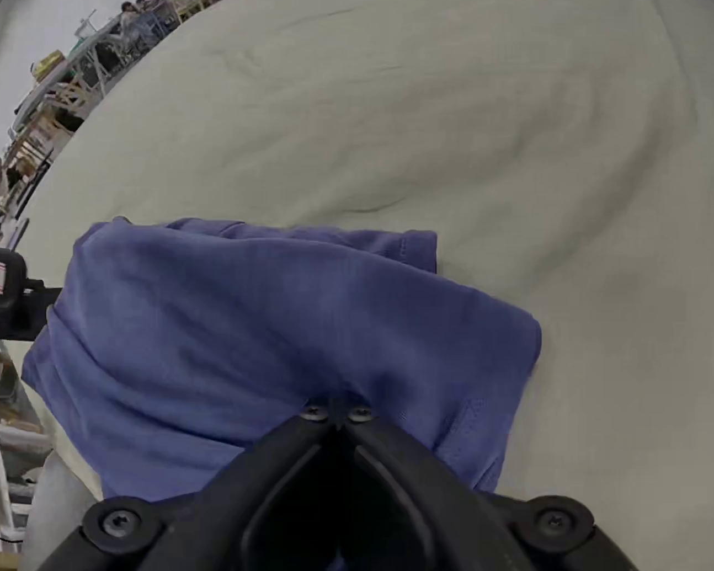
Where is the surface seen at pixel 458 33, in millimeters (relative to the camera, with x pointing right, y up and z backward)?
(99, 228, -216)

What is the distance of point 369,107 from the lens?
0.200m

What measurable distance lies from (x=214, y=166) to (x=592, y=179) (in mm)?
269

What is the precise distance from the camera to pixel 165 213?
0.228 metres

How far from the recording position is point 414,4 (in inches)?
10.60

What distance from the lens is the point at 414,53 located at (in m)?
0.217

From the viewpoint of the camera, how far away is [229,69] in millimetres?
334

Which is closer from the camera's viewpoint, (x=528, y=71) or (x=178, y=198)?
(x=528, y=71)

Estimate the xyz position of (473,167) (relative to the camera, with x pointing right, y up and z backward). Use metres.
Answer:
(0.064, 0.062, -0.154)

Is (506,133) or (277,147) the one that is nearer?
(506,133)

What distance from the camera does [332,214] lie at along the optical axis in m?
0.168

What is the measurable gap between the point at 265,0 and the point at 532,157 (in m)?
0.806

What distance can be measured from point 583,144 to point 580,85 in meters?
0.067

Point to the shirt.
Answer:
(238, 338)

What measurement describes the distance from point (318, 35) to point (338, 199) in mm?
283

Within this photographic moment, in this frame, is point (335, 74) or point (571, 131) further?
point (335, 74)

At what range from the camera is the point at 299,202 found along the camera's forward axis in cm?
18.1

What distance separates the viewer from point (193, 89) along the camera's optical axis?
0.351m
